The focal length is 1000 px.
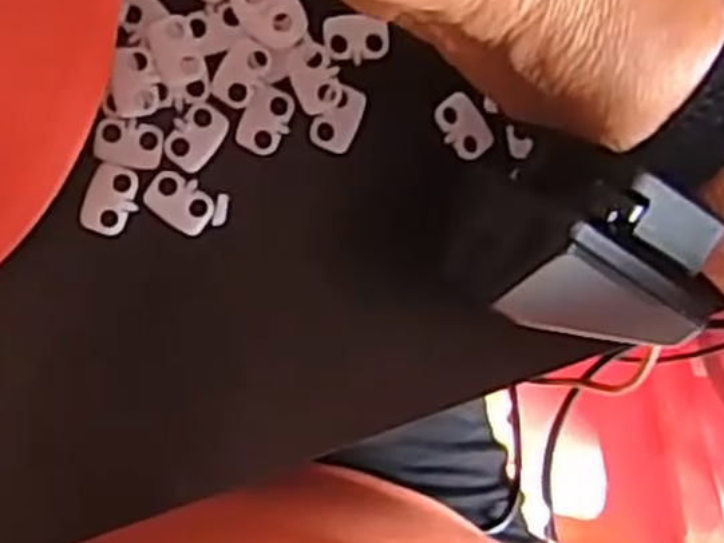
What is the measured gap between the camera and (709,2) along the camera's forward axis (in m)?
0.21

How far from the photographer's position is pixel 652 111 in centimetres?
22.0

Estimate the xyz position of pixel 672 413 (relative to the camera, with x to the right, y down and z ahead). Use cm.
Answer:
(18.8, 8.8, 64.8)

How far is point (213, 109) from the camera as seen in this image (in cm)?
27.3

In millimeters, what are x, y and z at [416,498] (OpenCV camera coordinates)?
(19, 84, 379)

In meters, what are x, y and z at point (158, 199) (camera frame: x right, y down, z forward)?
(-0.056, -0.020, 0.269)

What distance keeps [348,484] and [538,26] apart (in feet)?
0.68

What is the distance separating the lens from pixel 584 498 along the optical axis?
72.1 cm

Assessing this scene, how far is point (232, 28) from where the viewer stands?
0.891 feet

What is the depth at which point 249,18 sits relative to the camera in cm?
27.1

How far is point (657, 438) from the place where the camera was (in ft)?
2.16

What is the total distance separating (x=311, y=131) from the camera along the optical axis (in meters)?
0.28

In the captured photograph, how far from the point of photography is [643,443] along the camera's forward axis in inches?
26.51
